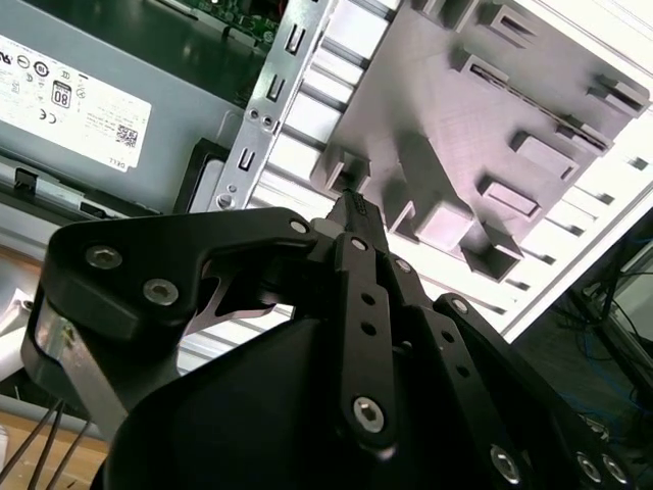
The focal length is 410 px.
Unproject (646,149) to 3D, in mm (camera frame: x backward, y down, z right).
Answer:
(-358, -84, 288)

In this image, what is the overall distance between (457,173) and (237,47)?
0.217 metres

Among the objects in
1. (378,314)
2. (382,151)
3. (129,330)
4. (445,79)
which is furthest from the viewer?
(382,151)

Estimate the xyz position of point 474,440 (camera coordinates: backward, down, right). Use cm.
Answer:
(-6.6, 3.3, 2.5)

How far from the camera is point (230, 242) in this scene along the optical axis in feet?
0.315

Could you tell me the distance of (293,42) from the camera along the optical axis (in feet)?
0.553

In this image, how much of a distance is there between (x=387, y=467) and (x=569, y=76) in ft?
1.188

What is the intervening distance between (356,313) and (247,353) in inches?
0.98

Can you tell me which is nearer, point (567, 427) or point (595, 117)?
point (567, 427)

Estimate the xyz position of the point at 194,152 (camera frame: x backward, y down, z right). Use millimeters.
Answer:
(-200, -45, -65)

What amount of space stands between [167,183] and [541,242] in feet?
1.198

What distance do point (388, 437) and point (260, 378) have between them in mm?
23

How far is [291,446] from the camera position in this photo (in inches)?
2.40

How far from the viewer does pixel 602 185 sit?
1.238 ft

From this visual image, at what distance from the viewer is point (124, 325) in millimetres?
69

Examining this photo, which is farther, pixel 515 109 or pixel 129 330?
pixel 515 109

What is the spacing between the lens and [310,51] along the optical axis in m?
0.170

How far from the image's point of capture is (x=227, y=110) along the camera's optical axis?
0.651 ft

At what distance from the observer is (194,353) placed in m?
0.507

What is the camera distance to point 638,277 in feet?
4.129

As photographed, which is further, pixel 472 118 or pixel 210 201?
pixel 472 118

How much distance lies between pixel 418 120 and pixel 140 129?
0.230 meters

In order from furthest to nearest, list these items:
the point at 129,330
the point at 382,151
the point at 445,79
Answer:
the point at 382,151
the point at 445,79
the point at 129,330
